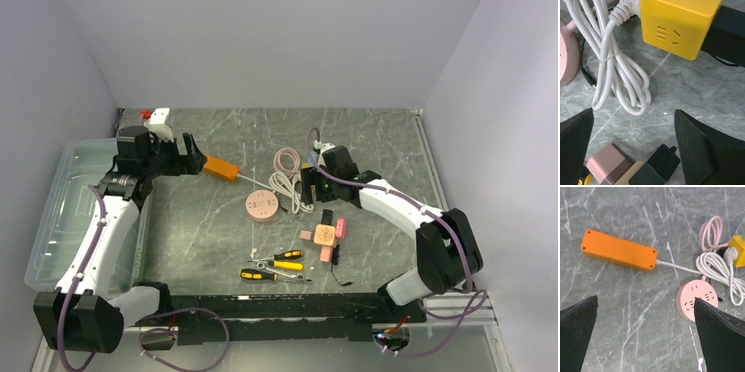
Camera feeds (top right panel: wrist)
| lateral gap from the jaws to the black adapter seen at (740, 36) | Right 7.9 centimetres. |
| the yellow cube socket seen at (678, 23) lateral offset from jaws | Right 3.5 centimetres. |
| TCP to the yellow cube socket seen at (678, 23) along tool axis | 4.4 centimetres. |
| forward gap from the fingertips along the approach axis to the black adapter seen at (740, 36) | 2.8 centimetres. |
